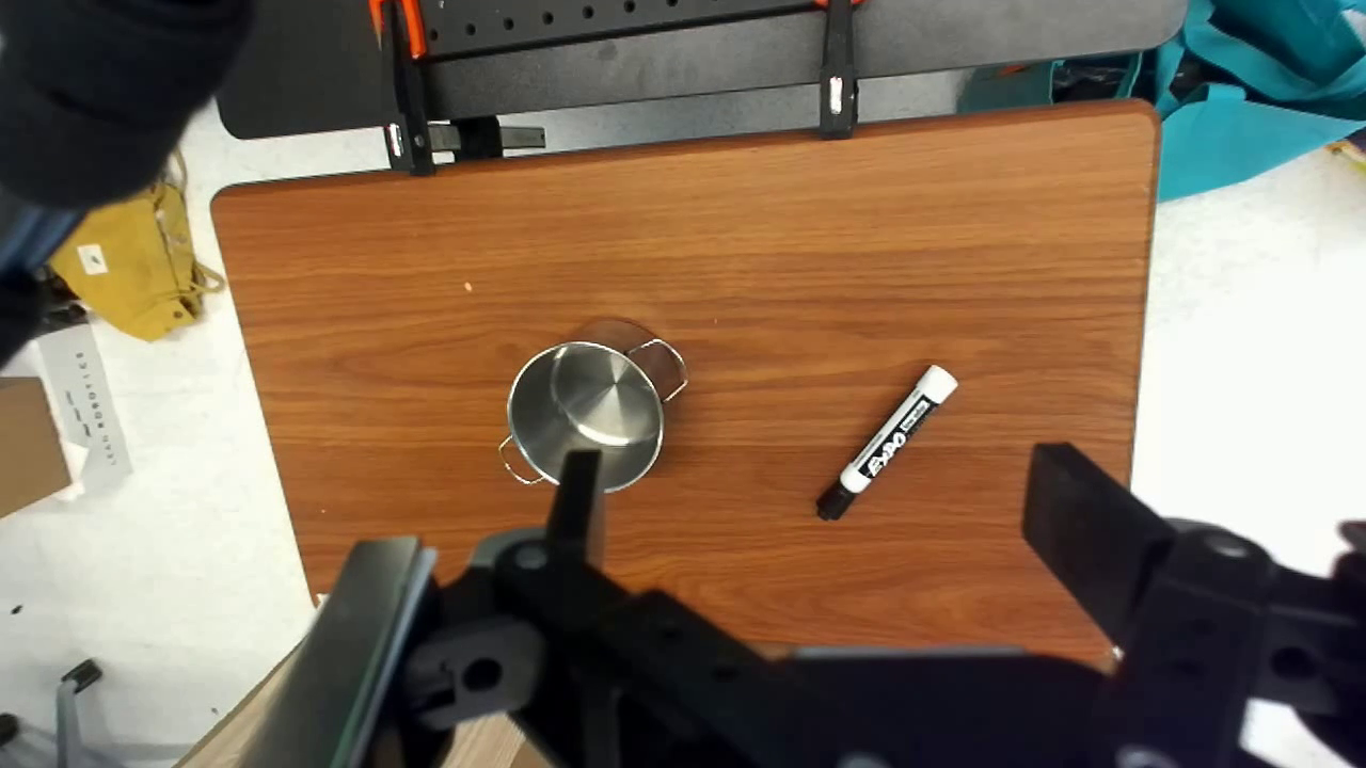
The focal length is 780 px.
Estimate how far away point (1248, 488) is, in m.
1.208
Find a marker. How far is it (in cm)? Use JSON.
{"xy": [936, 385], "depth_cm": 46.7}
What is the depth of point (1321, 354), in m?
1.125
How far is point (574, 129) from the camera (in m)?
1.041
